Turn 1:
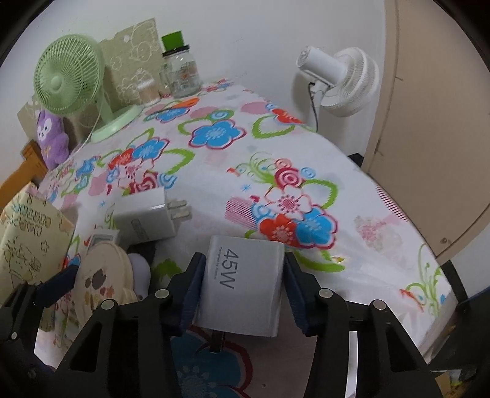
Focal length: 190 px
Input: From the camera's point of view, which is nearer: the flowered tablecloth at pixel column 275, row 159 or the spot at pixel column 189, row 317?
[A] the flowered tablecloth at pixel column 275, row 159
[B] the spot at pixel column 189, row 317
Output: [B] the spot at pixel column 189, row 317
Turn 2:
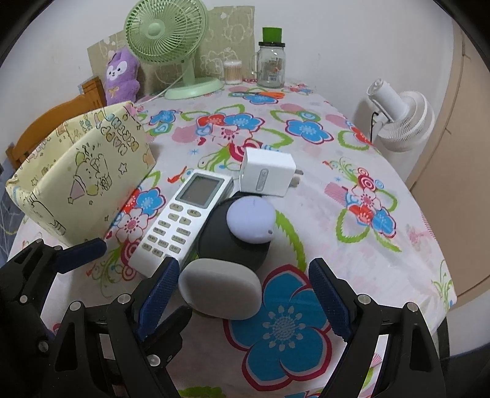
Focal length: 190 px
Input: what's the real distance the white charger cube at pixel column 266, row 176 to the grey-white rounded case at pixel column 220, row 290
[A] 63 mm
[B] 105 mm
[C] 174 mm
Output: [B] 105 mm
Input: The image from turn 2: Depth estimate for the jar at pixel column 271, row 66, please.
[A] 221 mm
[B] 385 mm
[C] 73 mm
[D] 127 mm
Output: [B] 385 mm
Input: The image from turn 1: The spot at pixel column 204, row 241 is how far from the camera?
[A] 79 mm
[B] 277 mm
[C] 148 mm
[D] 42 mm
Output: [C] 148 mm
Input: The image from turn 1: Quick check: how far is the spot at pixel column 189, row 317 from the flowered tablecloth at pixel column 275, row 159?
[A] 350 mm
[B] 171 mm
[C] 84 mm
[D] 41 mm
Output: [B] 171 mm
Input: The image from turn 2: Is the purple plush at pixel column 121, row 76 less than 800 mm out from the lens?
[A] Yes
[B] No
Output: [A] Yes
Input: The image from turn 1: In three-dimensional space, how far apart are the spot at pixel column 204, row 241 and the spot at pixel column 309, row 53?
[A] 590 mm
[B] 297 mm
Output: [A] 590 mm
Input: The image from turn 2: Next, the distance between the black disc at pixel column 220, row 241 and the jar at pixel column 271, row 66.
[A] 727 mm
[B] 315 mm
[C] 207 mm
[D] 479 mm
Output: [D] 479 mm
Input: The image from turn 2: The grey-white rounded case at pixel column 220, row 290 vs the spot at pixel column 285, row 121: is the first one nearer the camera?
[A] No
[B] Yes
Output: [B] Yes
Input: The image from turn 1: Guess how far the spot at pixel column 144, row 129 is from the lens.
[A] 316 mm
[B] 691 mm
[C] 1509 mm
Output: [A] 316 mm
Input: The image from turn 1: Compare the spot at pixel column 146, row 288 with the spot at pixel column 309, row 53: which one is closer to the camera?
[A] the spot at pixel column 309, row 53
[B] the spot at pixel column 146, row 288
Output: [B] the spot at pixel column 146, row 288
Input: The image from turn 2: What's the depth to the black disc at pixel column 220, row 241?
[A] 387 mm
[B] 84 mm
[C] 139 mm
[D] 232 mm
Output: [C] 139 mm
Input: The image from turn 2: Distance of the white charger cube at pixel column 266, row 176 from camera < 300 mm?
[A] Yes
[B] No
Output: [A] Yes
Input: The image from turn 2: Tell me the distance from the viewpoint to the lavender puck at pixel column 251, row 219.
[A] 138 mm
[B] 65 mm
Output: [A] 138 mm
